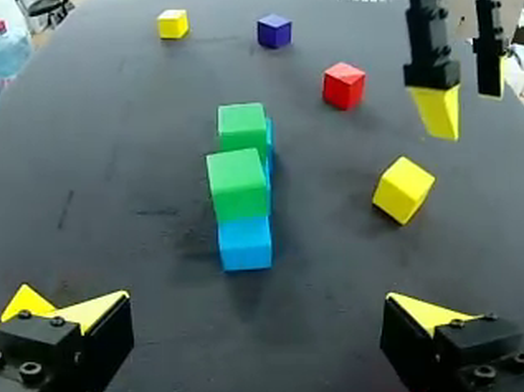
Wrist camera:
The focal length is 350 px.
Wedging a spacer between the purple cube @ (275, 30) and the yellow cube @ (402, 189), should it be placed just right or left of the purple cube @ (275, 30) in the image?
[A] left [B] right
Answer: B
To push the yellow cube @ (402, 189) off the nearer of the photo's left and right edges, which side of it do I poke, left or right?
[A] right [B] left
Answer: B
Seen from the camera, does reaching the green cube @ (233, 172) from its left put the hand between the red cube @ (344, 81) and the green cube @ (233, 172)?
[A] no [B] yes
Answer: A
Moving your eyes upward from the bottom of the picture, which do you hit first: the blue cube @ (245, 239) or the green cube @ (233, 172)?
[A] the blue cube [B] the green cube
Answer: A
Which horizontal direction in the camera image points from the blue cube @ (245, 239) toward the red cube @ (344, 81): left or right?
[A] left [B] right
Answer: B
